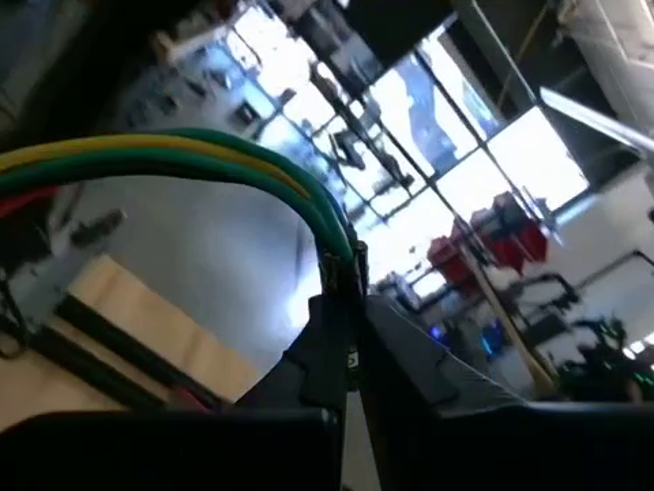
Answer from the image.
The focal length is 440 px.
As far as I can tell, the surface at x=395, y=157 is 14 feet from the camera.
Between the surface at x=594, y=21 and the surface at x=395, y=157, the distance is 6 feet.
The photo places the surface at x=408, y=278 at a depth of 14 feet.
Comparing the surface at x=147, y=251 with the surface at x=469, y=254, the nearer to the camera is the surface at x=147, y=251.
From the lens, the surface at x=371, y=49 is about 13 feet away.
The estimated depth of the surface at x=631, y=313 from the camera is 12 feet.
The surface at x=594, y=21 has a depth from the camera of 12 feet.
